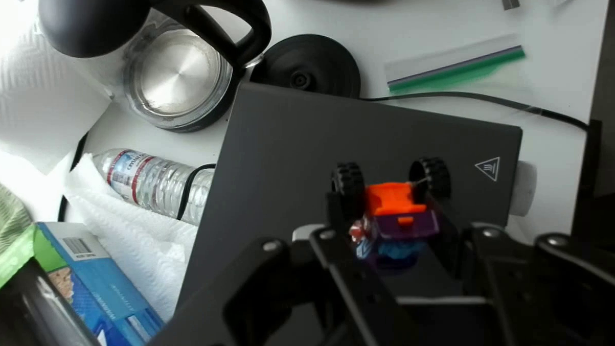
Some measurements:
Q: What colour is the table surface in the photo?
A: White
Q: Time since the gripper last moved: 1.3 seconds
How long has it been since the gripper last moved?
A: It has been 1.3 seconds since the gripper last moved.
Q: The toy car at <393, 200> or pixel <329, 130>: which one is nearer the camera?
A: the toy car at <393, 200>
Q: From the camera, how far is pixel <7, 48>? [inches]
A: ~17.5 inches
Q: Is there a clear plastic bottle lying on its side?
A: Yes, there is.
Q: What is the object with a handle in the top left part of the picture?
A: It is a glass kettle with a black lid and handle.
